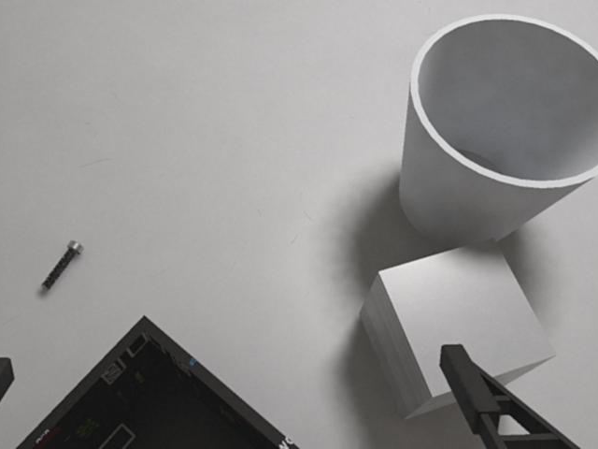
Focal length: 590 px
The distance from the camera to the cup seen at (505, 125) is 0.310 metres.
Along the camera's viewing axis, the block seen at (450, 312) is 0.237 metres out.
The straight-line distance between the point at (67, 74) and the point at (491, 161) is 0.247 metres.
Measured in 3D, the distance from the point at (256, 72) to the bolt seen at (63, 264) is 0.158 metres.
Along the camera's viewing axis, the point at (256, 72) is 0.354 metres out.
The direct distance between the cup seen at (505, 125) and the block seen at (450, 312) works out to 0.122 metres.
